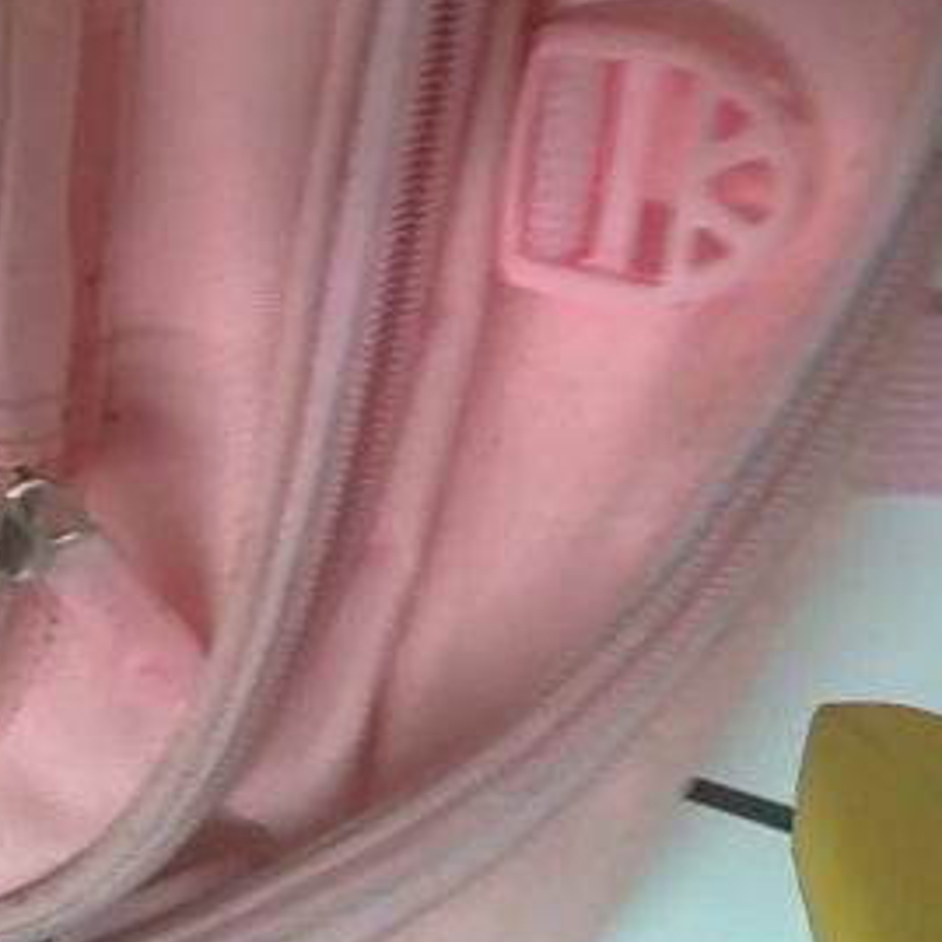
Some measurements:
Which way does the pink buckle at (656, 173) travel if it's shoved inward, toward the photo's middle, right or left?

Left

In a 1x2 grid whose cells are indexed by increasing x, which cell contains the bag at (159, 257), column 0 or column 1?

Column 0

